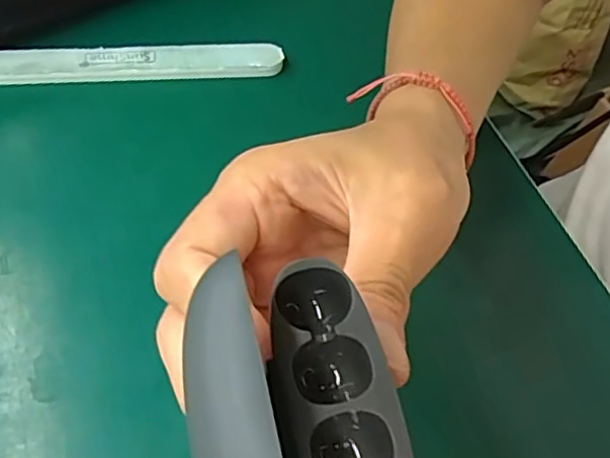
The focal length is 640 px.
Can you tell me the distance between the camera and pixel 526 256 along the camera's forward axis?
33.9 centimetres

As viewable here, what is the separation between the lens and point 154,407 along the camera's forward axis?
9.72 inches

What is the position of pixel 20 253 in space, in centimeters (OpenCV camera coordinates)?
(-12.6, 1.1, 27.5)

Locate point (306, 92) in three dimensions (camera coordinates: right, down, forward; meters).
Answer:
(-0.001, -0.075, 0.346)

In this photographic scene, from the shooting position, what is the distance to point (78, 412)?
0.239 m

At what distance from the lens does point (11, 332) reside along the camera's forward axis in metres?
0.254

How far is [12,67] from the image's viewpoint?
1.069 ft

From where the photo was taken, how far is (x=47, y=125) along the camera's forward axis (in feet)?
1.058

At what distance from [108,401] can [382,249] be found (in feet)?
0.439

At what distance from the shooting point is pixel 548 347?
1.086 ft

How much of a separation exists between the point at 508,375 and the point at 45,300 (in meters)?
0.227

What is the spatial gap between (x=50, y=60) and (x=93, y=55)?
0.023m

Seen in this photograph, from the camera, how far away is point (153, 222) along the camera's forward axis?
291mm

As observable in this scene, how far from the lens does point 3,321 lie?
0.841ft

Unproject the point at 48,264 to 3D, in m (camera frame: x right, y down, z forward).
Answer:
(-0.113, 0.015, 0.273)

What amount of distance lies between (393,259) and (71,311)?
6.05 inches

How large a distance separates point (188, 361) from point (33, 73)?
10.17 inches
